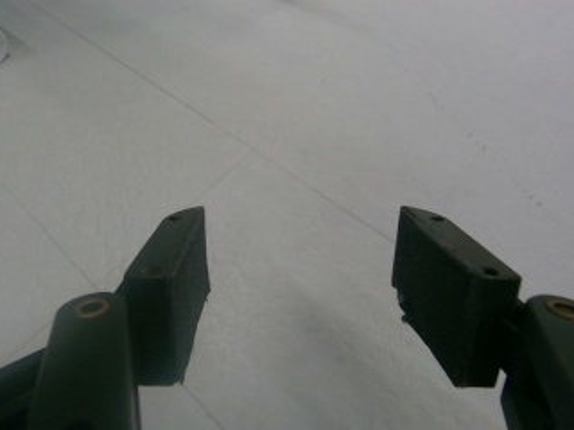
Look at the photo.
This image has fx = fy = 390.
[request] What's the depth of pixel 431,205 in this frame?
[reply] Approx. 171 millimetres
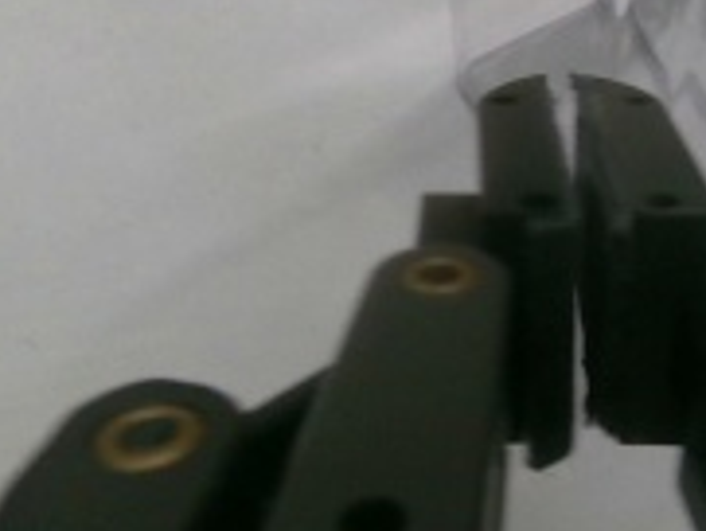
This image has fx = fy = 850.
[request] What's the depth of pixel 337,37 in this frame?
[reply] Approx. 197 millimetres
